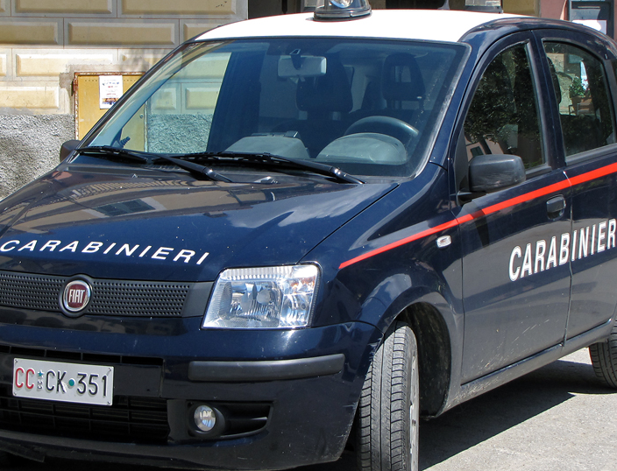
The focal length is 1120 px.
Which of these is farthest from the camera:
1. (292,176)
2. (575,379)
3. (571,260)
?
(575,379)

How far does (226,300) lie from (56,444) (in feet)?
2.49

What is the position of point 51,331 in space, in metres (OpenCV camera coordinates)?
(-0.82, 0.31, 3.59)

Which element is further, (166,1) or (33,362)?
(166,1)

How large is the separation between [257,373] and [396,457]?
0.64 m

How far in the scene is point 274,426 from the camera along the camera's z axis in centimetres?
353

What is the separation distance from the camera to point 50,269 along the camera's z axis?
12.0 feet

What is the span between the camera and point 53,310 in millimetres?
3607

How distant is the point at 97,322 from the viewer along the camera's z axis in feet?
11.6

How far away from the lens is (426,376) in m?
4.20

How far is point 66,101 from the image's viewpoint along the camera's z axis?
42.5 feet

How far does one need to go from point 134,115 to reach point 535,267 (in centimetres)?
184

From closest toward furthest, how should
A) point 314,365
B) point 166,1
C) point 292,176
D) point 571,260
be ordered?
point 314,365 < point 292,176 < point 571,260 < point 166,1

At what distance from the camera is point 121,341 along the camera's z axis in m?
3.51

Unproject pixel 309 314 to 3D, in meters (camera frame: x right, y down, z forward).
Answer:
(0.00, 0.25, 3.52)

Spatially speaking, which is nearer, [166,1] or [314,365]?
[314,365]

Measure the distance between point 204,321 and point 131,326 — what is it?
0.77 feet

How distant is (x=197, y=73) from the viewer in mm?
5057

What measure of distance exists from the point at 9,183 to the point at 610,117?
8.94 meters

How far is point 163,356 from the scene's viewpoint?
347 cm

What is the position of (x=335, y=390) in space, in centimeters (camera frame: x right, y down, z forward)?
(8, 49, 357)

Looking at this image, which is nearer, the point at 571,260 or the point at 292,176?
the point at 292,176

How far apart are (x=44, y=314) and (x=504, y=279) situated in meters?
1.82
